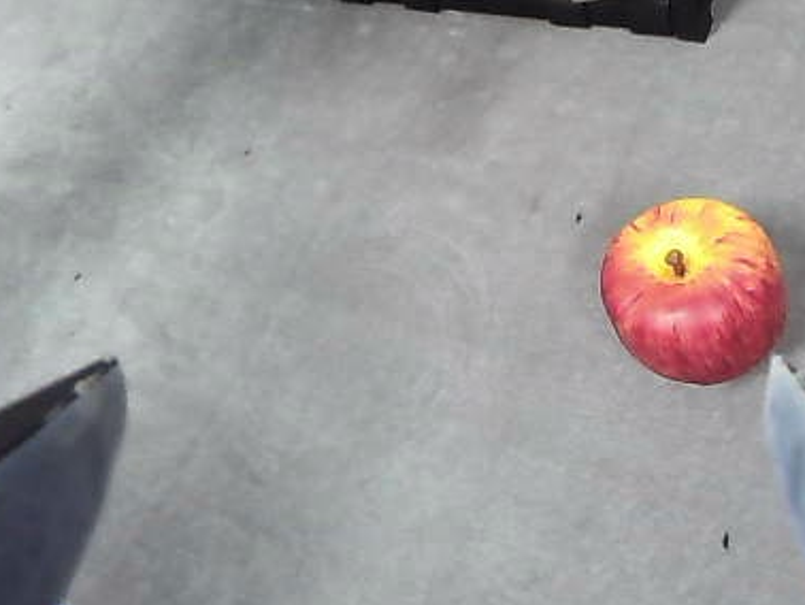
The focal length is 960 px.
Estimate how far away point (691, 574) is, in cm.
37.4
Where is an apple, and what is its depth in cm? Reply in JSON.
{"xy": [693, 286], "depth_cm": 36.8}
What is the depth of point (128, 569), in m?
0.455
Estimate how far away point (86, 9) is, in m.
0.713
